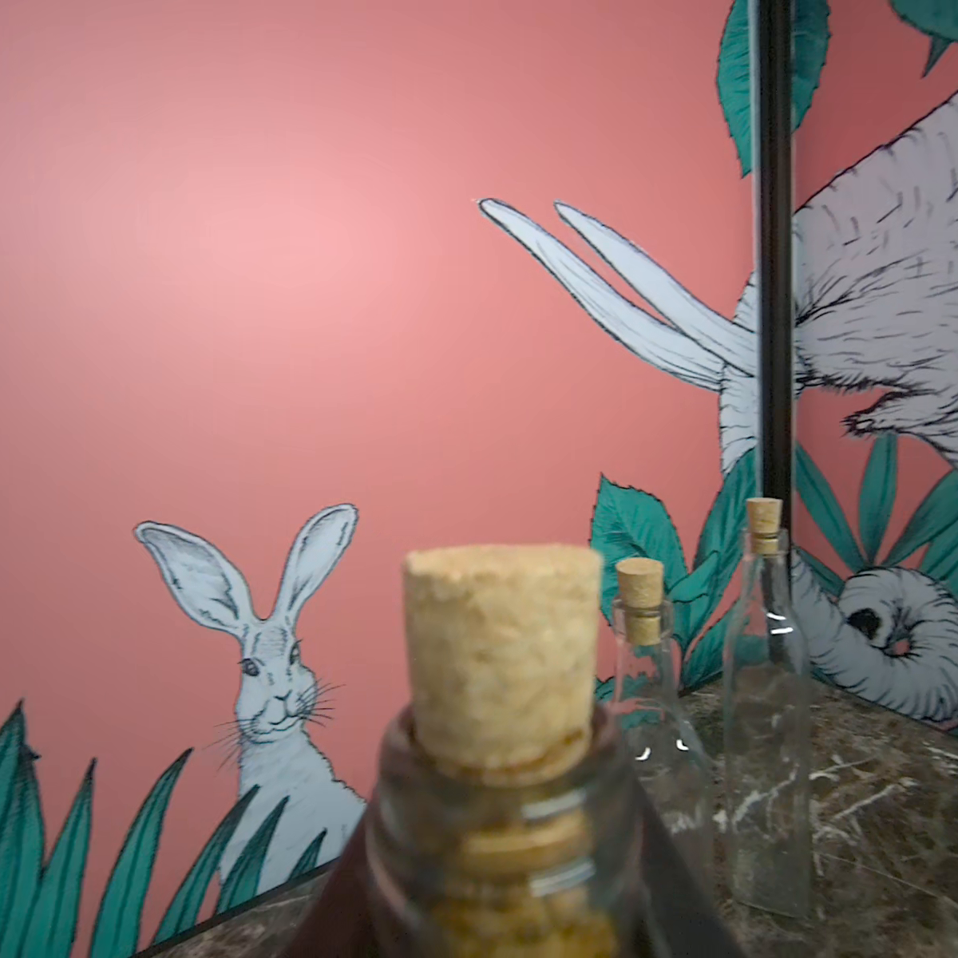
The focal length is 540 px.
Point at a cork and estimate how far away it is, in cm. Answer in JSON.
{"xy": [762, 507], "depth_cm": 37.2}
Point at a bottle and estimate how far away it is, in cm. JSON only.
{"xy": [767, 683], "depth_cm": 36.4}
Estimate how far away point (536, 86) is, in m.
0.567
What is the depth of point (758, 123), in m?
0.725
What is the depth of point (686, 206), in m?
0.682
